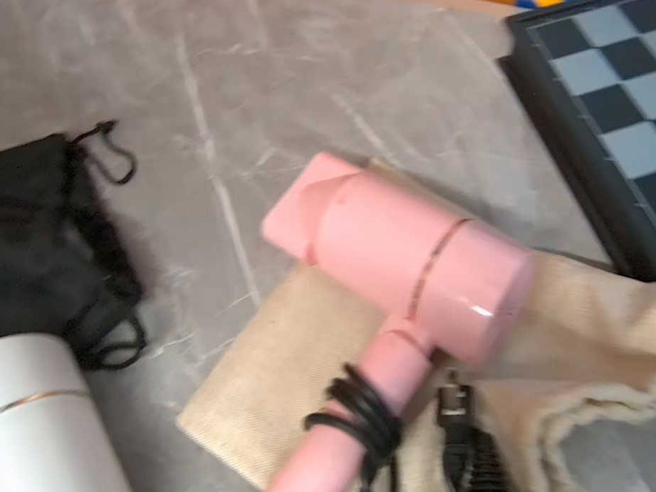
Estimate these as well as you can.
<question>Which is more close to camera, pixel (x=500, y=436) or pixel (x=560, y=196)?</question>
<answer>Pixel (x=500, y=436).</answer>
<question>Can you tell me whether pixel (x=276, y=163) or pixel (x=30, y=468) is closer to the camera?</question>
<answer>Pixel (x=30, y=468).</answer>
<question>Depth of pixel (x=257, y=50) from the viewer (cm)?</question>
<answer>44cm.</answer>
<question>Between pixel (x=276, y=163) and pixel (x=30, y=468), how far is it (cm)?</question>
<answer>23cm.</answer>
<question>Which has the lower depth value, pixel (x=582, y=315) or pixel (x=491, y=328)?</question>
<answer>Pixel (x=491, y=328).</answer>
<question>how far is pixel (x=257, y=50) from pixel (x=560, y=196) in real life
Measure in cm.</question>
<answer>28cm.</answer>
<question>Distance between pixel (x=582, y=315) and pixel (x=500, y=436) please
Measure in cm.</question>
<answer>9cm.</answer>
